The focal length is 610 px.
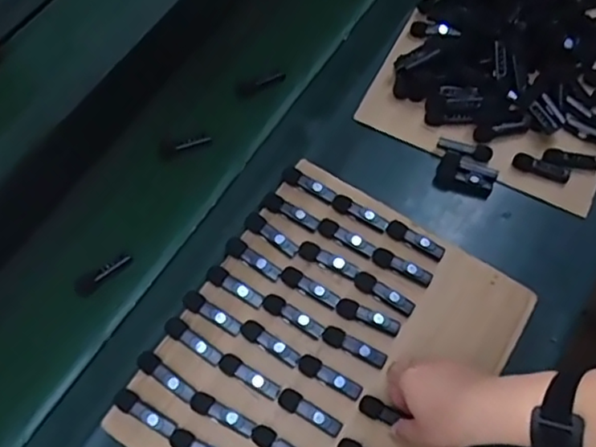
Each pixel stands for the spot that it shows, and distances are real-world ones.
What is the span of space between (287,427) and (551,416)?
243mm

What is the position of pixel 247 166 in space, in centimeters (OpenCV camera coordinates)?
(-6.1, -6.8, 73.6)

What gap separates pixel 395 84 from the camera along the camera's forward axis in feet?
2.504

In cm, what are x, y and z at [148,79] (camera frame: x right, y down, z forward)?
(-19.0, -18.3, 77.1)

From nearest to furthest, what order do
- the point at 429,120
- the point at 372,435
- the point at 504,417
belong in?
the point at 504,417, the point at 372,435, the point at 429,120

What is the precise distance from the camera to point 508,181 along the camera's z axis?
0.710m

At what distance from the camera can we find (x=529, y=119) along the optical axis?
72.9 cm

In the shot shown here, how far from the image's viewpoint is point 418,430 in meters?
0.509

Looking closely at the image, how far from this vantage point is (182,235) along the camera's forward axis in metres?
0.699

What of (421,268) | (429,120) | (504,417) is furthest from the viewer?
(429,120)

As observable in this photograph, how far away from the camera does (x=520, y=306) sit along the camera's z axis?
62.3 centimetres

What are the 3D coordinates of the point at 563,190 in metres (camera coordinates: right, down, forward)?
(0.306, -0.038, 0.703)

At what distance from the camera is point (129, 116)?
78.7cm

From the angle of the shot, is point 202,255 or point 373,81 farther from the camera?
point 373,81

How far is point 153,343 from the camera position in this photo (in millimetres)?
600

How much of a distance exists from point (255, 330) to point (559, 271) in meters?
0.345

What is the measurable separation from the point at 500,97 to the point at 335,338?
0.361 meters

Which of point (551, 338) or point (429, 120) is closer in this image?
point (551, 338)

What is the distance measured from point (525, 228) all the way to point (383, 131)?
20.4cm

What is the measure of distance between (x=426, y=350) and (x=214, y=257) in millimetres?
240

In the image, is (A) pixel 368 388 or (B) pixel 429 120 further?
(B) pixel 429 120

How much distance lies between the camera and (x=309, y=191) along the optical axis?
67.1cm

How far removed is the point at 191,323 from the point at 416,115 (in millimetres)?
373
